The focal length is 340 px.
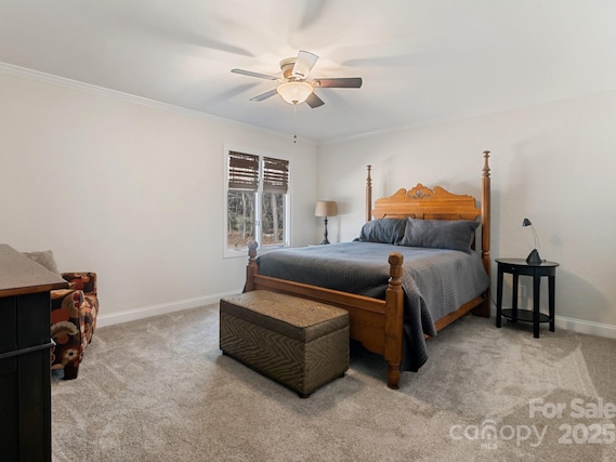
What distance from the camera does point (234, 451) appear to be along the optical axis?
162cm

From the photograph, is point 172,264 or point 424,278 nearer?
point 424,278

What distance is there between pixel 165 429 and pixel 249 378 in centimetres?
67

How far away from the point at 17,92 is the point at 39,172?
0.70 m

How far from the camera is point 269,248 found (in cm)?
500

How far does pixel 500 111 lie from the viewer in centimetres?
386

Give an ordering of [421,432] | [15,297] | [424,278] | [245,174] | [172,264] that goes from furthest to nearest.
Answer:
[245,174] > [172,264] > [424,278] > [421,432] > [15,297]

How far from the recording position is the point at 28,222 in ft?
9.45

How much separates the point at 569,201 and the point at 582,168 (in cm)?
34

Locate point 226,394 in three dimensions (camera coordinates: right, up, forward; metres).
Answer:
(-0.52, -1.04, 2.12)

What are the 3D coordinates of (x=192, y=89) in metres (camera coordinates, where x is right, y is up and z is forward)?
(-1.16, 1.41, 3.29)

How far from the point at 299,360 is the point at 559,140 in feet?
11.3

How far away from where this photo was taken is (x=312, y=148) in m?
5.61

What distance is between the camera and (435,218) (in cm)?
422

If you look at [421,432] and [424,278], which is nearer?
[421,432]

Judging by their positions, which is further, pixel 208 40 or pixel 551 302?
pixel 551 302

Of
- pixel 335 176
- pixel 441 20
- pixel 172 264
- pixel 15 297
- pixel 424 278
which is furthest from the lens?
pixel 335 176

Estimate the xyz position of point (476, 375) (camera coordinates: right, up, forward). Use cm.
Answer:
(120, -104, 245)

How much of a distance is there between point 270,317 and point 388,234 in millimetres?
2403

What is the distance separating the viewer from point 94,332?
3130mm

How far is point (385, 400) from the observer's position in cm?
210

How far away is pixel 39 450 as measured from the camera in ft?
2.96

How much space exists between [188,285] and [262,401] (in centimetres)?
233
